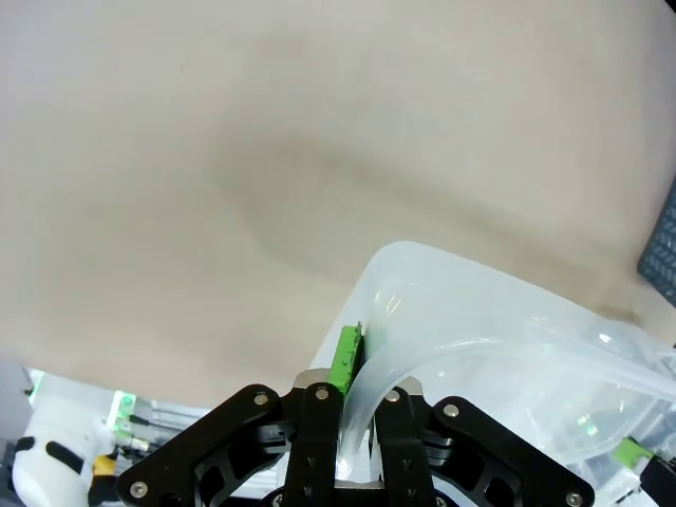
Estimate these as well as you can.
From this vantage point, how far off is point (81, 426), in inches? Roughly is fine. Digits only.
16
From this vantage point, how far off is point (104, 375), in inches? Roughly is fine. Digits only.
14
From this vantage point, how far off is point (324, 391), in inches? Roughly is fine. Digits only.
4
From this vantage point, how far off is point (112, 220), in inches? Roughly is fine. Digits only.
11
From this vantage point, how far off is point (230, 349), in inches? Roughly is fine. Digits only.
14
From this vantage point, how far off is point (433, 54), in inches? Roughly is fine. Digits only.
10
